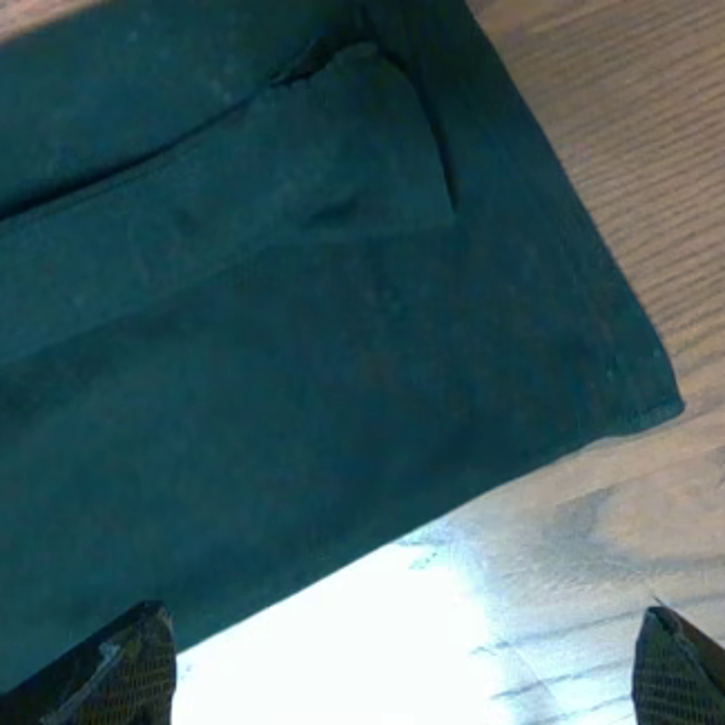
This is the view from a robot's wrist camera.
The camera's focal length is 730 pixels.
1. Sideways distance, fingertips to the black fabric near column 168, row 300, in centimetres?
left by 9.6
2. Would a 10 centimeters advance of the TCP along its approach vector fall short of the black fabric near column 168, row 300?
yes
